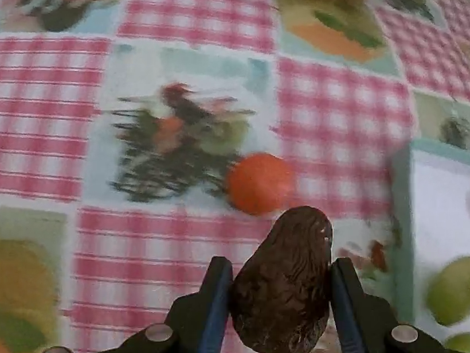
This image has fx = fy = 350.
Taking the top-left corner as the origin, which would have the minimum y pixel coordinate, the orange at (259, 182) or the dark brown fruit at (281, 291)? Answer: the orange
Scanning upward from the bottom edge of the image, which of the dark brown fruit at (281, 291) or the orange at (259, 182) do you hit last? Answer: the orange
